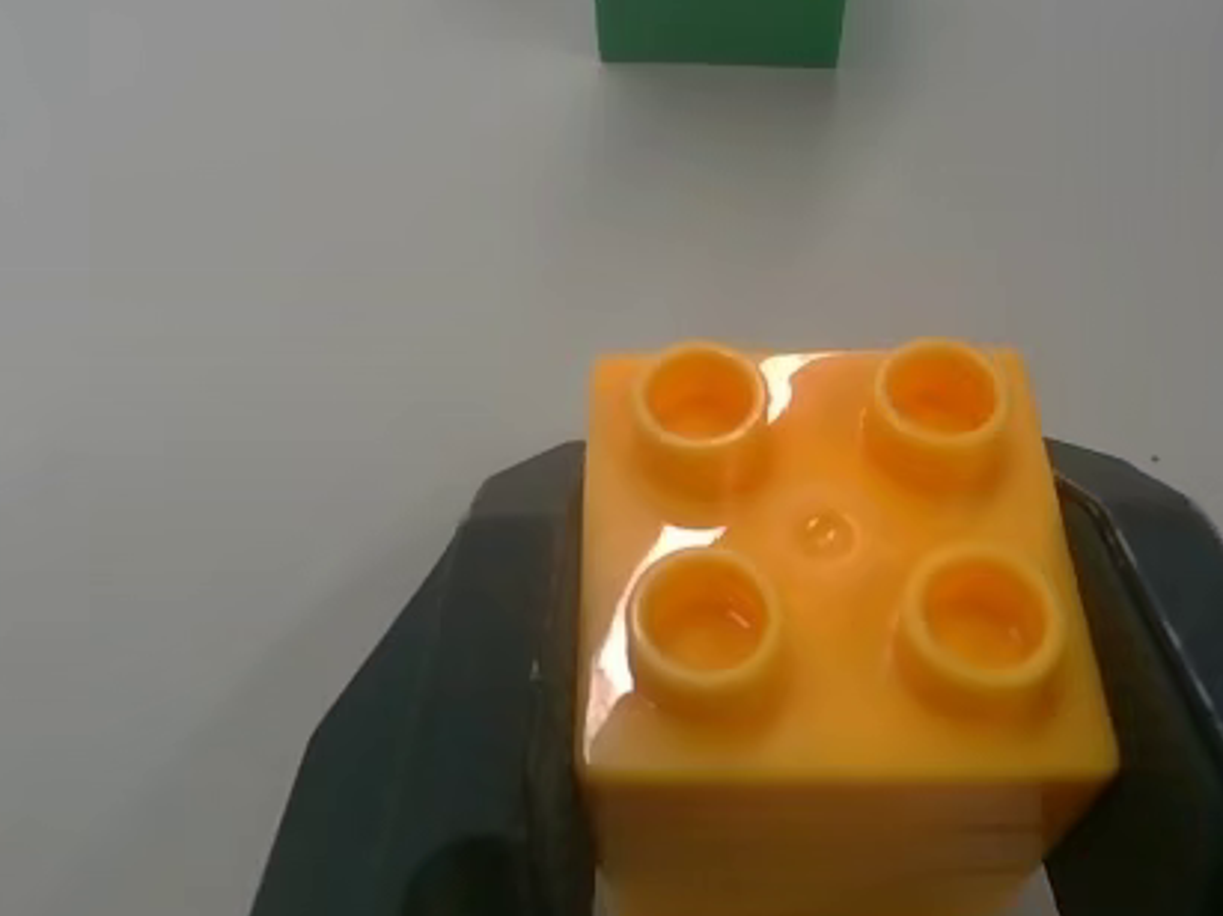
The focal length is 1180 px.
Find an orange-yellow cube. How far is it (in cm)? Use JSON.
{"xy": [849, 724], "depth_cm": 6.8}
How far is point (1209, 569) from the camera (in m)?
0.071
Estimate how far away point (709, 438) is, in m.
0.080
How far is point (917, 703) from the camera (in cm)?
6.9
